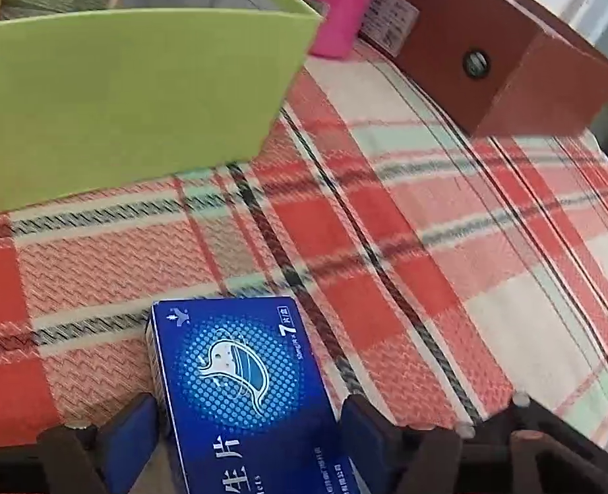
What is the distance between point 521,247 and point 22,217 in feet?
0.979

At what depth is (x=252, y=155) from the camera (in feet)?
0.814

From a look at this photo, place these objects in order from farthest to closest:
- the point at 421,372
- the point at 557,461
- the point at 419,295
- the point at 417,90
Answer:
the point at 417,90 → the point at 419,295 → the point at 421,372 → the point at 557,461

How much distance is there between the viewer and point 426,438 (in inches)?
3.74

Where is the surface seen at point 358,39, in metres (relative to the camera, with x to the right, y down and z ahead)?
(0.053, -0.191, 0.424)

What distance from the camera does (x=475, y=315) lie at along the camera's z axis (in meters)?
0.253

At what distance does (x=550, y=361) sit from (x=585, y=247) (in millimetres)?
162

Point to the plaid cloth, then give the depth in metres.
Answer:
(489, 262), 0.287 metres

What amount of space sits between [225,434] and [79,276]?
0.286 feet

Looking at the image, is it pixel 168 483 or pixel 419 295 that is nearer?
pixel 168 483

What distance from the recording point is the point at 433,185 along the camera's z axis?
309mm

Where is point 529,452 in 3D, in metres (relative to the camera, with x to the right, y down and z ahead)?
(0.047, 0.040, 0.086)

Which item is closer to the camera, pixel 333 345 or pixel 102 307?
pixel 102 307

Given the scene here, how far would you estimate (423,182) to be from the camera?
1.005 feet

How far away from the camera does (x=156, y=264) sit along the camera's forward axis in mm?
193

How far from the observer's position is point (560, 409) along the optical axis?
236 millimetres

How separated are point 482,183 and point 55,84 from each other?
291mm

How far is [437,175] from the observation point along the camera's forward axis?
31.8 centimetres
